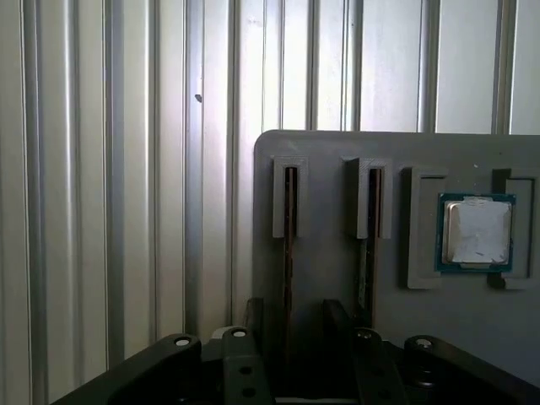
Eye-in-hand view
Find any ram. Give the pixel, then the depth in mm.
Answer:
column 290, row 220, 148mm
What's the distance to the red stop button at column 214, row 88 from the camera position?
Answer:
not in the image
